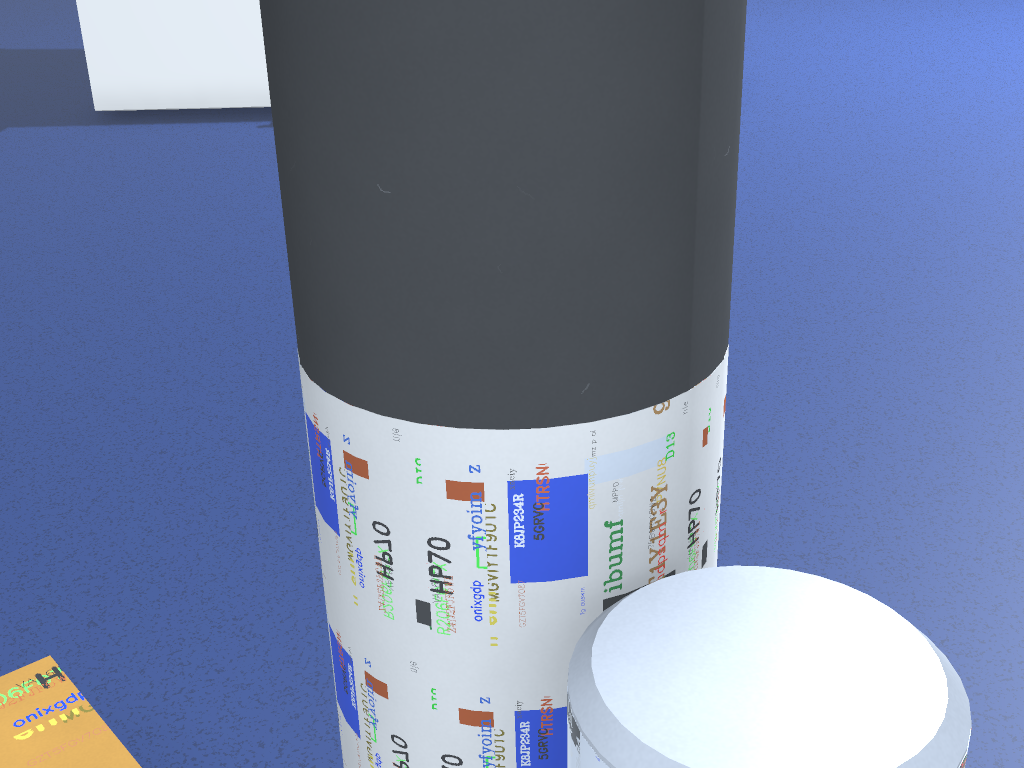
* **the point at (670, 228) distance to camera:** 201mm
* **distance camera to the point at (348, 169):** 196mm
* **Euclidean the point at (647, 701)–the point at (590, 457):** 44mm
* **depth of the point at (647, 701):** 191mm
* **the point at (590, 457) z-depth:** 211mm
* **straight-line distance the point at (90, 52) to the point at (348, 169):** 1078mm
